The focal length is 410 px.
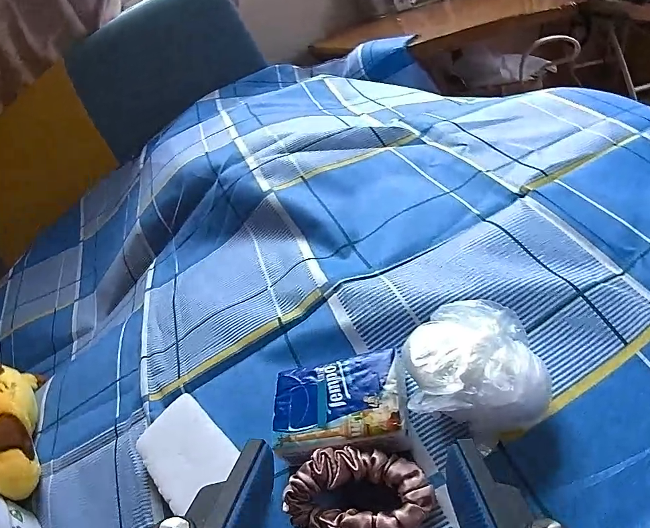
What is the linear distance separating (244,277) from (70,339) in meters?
0.328

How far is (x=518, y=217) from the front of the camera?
283mm

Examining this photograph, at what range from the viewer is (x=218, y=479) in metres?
0.205

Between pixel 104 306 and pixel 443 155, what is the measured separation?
466 millimetres

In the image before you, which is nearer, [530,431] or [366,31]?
[530,431]

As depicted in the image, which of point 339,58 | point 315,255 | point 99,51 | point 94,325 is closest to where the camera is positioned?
point 315,255

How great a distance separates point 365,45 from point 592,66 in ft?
3.544

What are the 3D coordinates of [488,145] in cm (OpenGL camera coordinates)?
(15.4, 12.1, -37.0)

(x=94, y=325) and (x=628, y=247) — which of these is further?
(x=94, y=325)

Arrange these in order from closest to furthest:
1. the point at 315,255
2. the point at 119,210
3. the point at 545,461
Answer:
1. the point at 545,461
2. the point at 315,255
3. the point at 119,210

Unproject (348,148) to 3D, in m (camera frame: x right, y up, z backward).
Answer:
(0.023, 0.125, -0.432)

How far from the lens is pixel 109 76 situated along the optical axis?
73.1cm

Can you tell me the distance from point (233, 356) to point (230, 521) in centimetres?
22.5

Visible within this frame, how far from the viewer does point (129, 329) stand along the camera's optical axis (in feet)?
1.274

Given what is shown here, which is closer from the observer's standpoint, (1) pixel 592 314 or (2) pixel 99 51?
(1) pixel 592 314

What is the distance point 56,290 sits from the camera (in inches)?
22.51

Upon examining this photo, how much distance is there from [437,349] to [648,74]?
187.3cm

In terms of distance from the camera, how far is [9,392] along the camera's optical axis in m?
0.298

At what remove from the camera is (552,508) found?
14.0 cm

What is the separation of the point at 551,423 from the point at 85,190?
0.906 metres

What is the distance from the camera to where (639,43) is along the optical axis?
116.6cm

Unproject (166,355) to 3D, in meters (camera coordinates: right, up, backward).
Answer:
(-0.139, -0.074, -0.331)

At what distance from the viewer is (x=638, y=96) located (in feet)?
3.942
